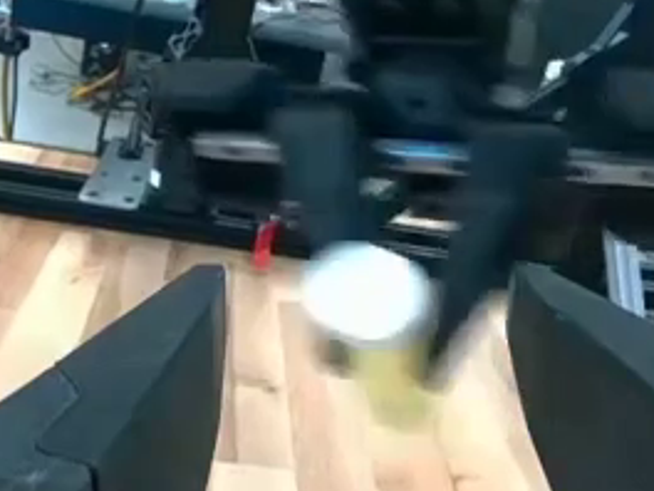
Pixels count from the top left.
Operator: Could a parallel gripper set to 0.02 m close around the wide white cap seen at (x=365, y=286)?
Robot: No
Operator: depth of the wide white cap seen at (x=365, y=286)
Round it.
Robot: 0.21 m
